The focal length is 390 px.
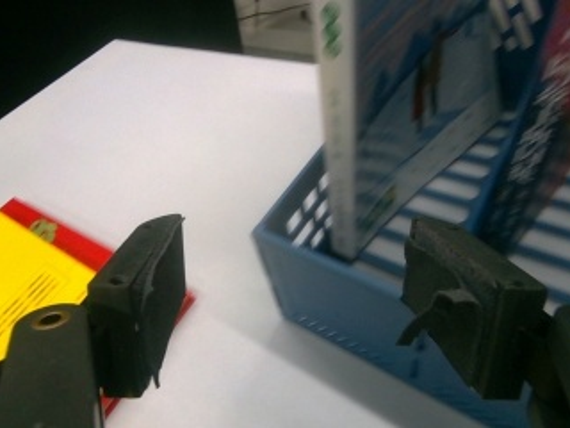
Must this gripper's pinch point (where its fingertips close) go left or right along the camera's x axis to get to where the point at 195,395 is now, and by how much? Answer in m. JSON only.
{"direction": "left", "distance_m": 0.055}

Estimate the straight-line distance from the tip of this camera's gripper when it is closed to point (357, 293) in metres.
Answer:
0.07

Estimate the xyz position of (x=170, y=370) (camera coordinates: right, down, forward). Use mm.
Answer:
(-73, 99, 240)

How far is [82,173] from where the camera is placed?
1.273ft

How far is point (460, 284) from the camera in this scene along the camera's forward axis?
0.08 metres

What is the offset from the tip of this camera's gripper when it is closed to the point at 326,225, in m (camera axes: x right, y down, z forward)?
(0.025, 0.001, 0.137)

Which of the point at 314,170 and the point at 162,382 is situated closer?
the point at 314,170

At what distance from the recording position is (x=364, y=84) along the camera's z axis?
0.588ft

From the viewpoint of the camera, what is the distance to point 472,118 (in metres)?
0.31

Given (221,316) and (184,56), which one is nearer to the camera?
(221,316)

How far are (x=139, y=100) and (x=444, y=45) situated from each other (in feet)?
1.15

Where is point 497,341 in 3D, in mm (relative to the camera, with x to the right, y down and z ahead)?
(38, 23, 71)

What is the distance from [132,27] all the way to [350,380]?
1.28m

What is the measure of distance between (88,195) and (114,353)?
339mm

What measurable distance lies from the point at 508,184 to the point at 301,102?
9.99 inches

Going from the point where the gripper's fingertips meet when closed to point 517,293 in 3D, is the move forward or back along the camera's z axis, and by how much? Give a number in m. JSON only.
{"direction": "back", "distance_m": 0.045}

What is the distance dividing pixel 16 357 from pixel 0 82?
3.373 ft

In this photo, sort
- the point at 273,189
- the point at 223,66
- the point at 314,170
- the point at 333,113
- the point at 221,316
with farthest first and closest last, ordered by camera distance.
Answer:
1. the point at 223,66
2. the point at 273,189
3. the point at 221,316
4. the point at 314,170
5. the point at 333,113

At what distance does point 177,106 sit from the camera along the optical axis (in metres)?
0.44

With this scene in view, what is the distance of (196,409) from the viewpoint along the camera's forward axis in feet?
0.73

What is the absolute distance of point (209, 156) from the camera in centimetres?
36.9

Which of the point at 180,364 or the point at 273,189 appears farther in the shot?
the point at 273,189

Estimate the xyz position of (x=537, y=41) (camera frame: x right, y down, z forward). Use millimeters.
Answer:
(184, -126, 295)

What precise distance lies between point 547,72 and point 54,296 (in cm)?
29.2

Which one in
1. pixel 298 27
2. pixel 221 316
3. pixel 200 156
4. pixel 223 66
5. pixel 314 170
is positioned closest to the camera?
pixel 314 170

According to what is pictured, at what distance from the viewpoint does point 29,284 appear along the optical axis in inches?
10.36

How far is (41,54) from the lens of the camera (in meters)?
0.92
